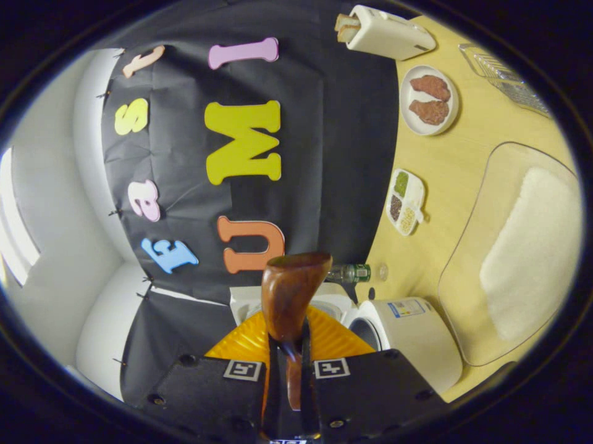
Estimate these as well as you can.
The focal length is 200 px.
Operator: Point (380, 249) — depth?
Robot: 0.701 m
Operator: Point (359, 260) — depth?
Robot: 0.867 m
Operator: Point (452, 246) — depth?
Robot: 0.299 m
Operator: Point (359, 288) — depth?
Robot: 0.875 m
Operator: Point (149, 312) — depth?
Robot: 0.881 m
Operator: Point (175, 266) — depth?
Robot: 0.954 m
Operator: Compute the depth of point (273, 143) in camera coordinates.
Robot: 0.676 m
